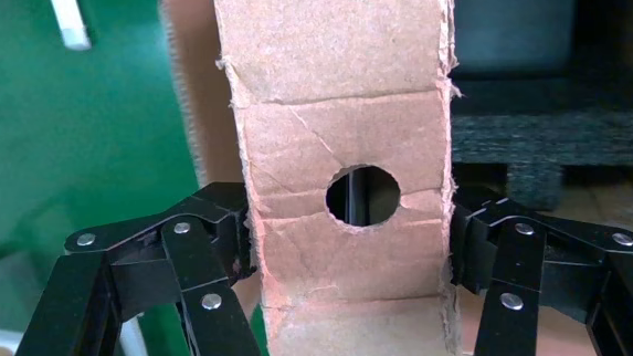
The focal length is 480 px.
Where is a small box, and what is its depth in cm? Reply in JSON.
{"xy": [338, 101], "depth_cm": 11.6}
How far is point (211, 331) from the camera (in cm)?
8.6
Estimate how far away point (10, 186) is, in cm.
155.0
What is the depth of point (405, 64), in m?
0.112
